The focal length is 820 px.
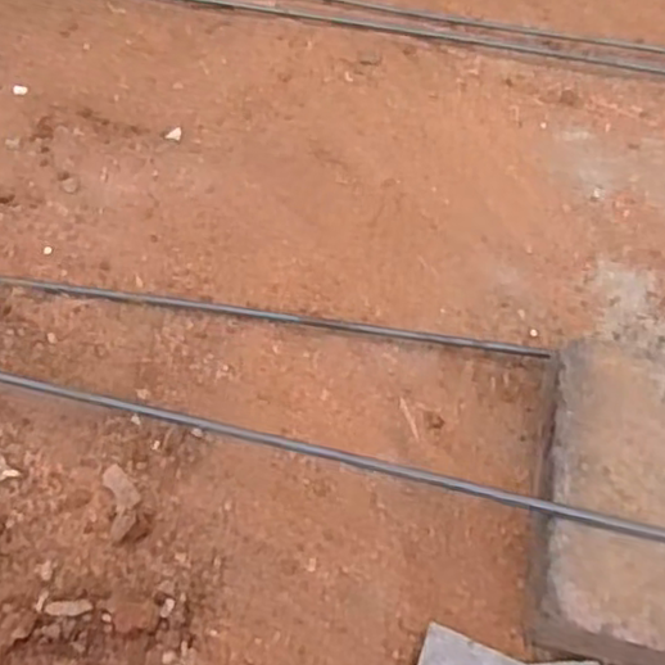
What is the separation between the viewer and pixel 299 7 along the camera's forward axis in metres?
0.942

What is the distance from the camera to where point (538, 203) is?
32.30 inches

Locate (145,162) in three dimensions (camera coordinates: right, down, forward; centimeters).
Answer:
(-19.2, -17.5, 81.3)

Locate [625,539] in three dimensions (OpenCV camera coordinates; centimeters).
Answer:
(18.9, 12.9, 58.8)

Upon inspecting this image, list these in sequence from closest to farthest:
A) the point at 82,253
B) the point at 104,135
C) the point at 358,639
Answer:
the point at 358,639
the point at 82,253
the point at 104,135

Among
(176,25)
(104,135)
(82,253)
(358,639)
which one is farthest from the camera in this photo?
(176,25)

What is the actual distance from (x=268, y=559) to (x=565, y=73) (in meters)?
0.606

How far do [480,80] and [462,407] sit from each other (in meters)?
0.382

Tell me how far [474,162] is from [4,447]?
515 millimetres

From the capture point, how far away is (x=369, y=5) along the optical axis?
948mm

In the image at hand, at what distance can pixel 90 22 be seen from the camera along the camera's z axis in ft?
2.991

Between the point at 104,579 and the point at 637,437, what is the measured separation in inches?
15.60

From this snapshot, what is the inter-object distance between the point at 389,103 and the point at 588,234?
0.241m

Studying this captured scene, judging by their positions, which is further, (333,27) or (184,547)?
(333,27)

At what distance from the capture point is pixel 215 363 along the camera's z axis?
0.702 meters

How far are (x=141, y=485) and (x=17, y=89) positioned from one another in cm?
46.5

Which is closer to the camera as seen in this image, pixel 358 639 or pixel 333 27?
pixel 358 639

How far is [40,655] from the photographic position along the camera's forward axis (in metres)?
0.601

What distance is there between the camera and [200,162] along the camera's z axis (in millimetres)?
818

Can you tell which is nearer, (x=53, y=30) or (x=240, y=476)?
(x=240, y=476)

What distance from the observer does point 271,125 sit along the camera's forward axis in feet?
2.773

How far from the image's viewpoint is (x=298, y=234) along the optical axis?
76.7cm

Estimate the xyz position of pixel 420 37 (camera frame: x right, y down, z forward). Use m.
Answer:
(0.103, -0.341, 0.915)
